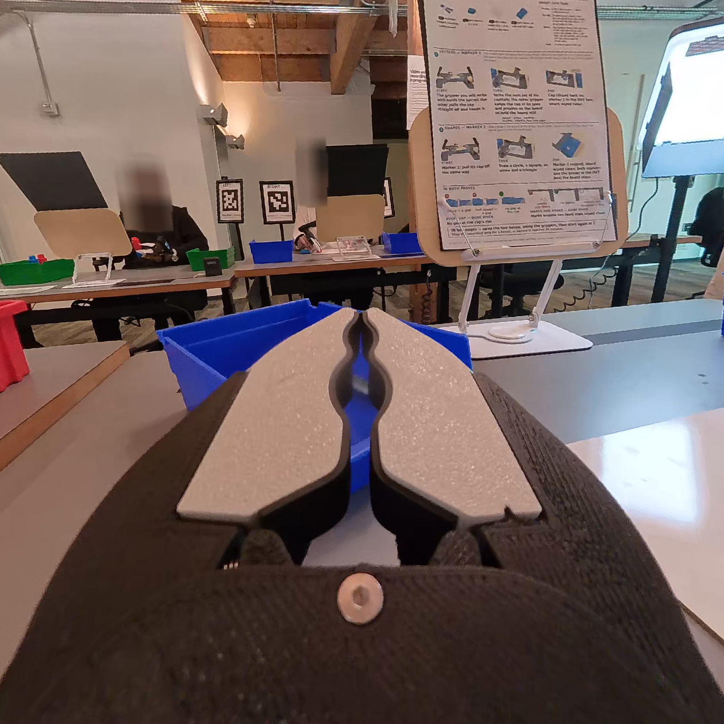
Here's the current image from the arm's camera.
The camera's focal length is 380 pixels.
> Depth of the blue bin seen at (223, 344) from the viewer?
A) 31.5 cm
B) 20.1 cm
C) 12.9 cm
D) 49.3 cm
D) 49.3 cm
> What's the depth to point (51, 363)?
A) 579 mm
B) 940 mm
A) 579 mm
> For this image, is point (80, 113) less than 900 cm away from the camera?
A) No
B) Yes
B) Yes
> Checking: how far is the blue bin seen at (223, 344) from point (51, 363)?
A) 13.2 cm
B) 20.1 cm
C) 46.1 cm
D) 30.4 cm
D) 30.4 cm
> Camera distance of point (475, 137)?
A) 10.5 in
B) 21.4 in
B) 21.4 in
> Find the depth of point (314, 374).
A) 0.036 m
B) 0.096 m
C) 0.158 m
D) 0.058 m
B) 0.096 m
